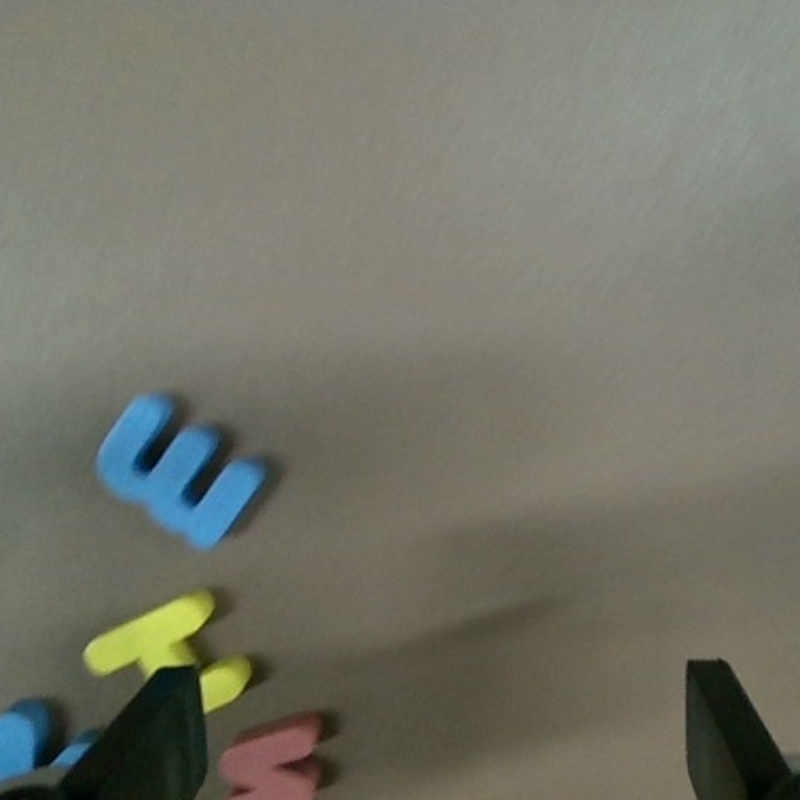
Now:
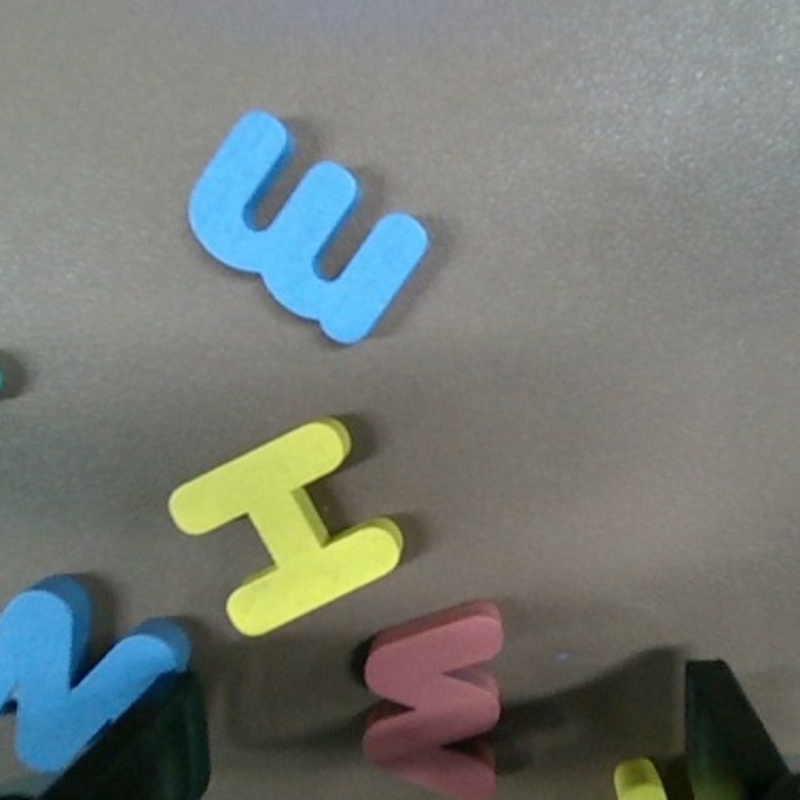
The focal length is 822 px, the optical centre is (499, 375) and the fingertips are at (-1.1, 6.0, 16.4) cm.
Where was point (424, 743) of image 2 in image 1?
out of view
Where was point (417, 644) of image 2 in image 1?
[257, 746]
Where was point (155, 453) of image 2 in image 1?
[76, 618]
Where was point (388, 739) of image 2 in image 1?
out of view
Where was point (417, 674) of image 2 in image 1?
[257, 766]
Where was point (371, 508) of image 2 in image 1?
[226, 652]
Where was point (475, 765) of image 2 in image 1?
out of view
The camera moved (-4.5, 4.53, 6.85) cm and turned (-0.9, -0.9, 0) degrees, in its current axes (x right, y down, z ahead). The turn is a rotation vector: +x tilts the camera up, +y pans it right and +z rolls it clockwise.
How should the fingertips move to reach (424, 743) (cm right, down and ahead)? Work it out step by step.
Same point in image 1: out of view, so can't triangulate
Estimated depth ≈ 14.6 cm
Right of the camera = (x - centre x) × depth / focal length = (424 - 499) × 14.6 / 822 = -1.3 cm
Down from the camera = (y - centre y) × depth / focal length = (743 - 375) × 14.6 / 822 = 6.5 cm
From the fingertips = (right, down, depth) - fingertips = (-1.3, 6.5, 14.6) - (-1.1, 6.0, 16.4) = (-0.2, 0.5, -1.8) cm
Is that point where the fingertips would close? yes
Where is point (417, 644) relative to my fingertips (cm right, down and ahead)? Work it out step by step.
Same point in image 1: (257, 746)
Lens distortion: small
With the camera's turn undone = (257, 746) rotated by (0.9, 0.9, 0) degrees = (273, 729)
Shift in x = 273 - 417 = -144 px
Pixels from centre = 273 - 499 = -226 px
Depth = (focal length × move right - pixels from centre × move ahead) / shift = (822 × (-4.5) - (-226) × 6.85) / (-144) = (-3699 - (-1548.1)) / (-144) = -2150.9 / (-144) = 14.9 cm
Right of the camera = (x - centre x) × depth / focal length = (417 - 499) × 14.9 / 822 = -1.5 cm
Down from the camera = (y - centre y) × depth / focal length = (644 - 375) × 14.9 / 822 = 4.9 cm
From the fingertips = (right, down, depth) - fingertips = (-1.5, 4.9, 14.9) - (-1.1, 6.0, 16.4) = (-0.4, -1.1, -1.5) cm
Is that point where the fingertips would close? maybe
